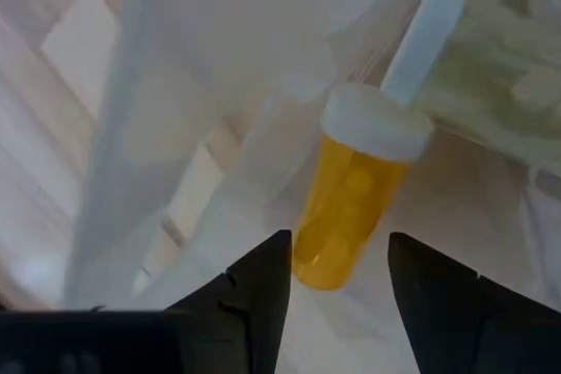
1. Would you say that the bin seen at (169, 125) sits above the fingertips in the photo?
yes
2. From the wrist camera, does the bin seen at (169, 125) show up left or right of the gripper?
left
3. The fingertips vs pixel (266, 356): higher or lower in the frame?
higher
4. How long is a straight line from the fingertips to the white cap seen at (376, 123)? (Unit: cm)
4.6 centimeters
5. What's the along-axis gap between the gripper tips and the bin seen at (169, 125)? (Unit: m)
0.030 meters
